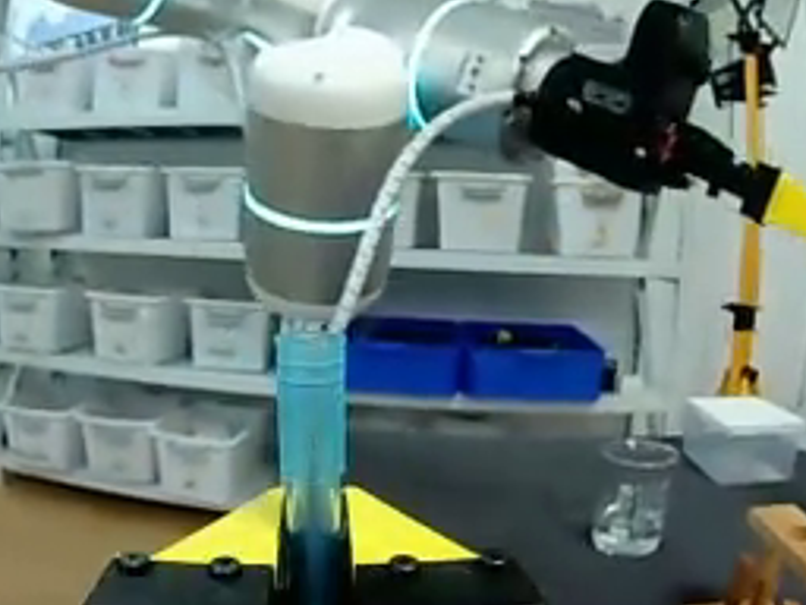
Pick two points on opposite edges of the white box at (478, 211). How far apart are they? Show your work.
Actual span ~ 25.5 cm
Endpoints: (439, 211), (524, 211)
Apparent span = 524 - 439 = 85 px
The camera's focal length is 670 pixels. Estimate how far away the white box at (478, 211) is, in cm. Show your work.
Distance from the camera = focal length * actual span / apparent span = 670 * 25.5 / 85 = 201.0 cm
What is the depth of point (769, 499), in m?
0.512
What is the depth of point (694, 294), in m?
2.254
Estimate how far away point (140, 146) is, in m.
2.579
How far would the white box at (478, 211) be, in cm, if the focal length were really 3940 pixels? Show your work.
Distance from the camera = focal length * actual span / apparent span = 3940 * 25.5 / 85 = 1182.0 cm
